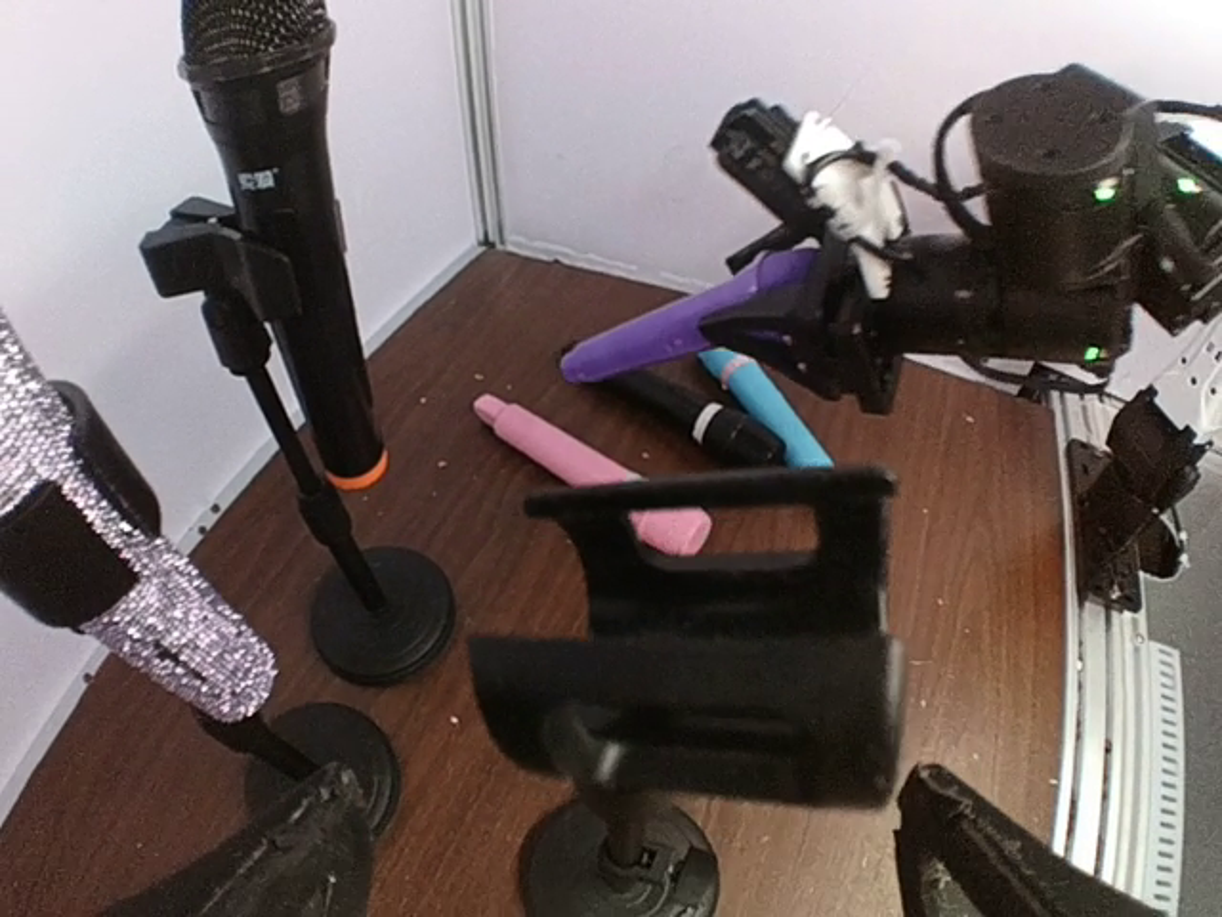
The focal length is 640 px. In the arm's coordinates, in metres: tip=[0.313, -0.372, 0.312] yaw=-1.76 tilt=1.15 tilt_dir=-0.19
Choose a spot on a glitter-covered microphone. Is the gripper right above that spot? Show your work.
Glitter-covered microphone: at (86, 564)
Spot straight below the gripper: (634, 811)
Offset right in the picture ≈ -0.125 m
Offset up in the picture ≈ 0.035 m
Picture right, in the arm's axes = (cos(yaw), sin(yaw)) = (cos(-1.76), sin(-1.76)) = (-0.188, -0.982)
Picture up, in the arm's axes = (-sin(yaw), cos(yaw)) = (0.982, -0.188)
Move = offset right · picture right + offset up · picture up = -0.125 · (-0.188, -0.982) + 0.035 · (0.982, -0.188) = (0.058, 0.116) m
Target = tip + move = (0.313, -0.372) + (0.058, 0.116) = (0.371, -0.256) m
Distance to move = √(0.058² + 0.116²) = 0.130 m
Lined up (within 0.02 m)? 0.130 ≥ 0.02, so no
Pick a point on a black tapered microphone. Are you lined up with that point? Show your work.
Black tapered microphone: at (256, 56)
Spot straight below the gripper: (634, 811)
Offset right in the picture ≈ -0.104 m
Offset up in the picture ≈ 0.151 m
Picture right, in the arm's axes = (cos(yaw), sin(yaw)) = (cos(-1.76), sin(-1.76)) = (-0.188, -0.982)
Picture up, in the arm's axes = (-sin(yaw), cos(yaw)) = (0.982, -0.188)
Move = offset right · picture right + offset up · picture up = -0.104 · (-0.188, -0.982) + 0.151 · (0.982, -0.188) = (0.168, 0.074) m
Target = tip + move = (0.313, -0.372) + (0.168, 0.074) = (0.481, -0.298) m
Distance to move = √(0.168² + 0.074²) = 0.184 m
Lined up (within 0.02 m)? 0.184 ≥ 0.02, so no
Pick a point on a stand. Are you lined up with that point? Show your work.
Stand: at (384, 606)
Spot straight below the gripper: (634, 811)
Offset right in the picture ≈ -0.175 m
Offset up in the picture ≈ 0.190 m
Picture right, in the arm's axes = (cos(yaw), sin(yaw)) = (cos(-1.76), sin(-1.76)) = (-0.188, -0.982)
Picture up, in the arm's axes = (-sin(yaw), cos(yaw)) = (0.982, -0.188)
Move = offset right · picture right + offset up · picture up = -0.175 · (-0.188, -0.982) + 0.190 · (0.982, -0.188) = (0.219, 0.136) m
Target = tip + move = (0.313, -0.372) + (0.219, 0.136) = (0.532, -0.236) m
Distance to move = √(0.219² + 0.136²) = 0.258 m
Lined up (within 0.02 m)? 0.258 ≥ 0.02, so no
